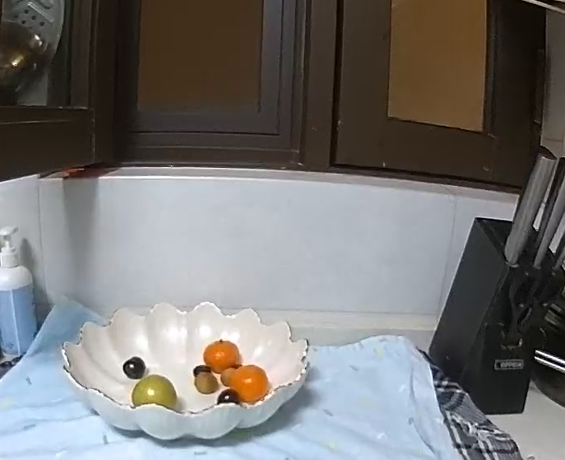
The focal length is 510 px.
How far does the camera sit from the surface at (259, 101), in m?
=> Somewhere near 0.809 m.
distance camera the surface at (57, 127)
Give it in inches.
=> Looks like 21.2 in.
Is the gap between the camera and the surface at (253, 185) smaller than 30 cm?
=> no
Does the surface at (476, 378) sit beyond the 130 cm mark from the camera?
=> no
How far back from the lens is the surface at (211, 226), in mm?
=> Roughly 687 mm from the viewpoint.
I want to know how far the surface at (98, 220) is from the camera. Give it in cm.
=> 66.7 cm.
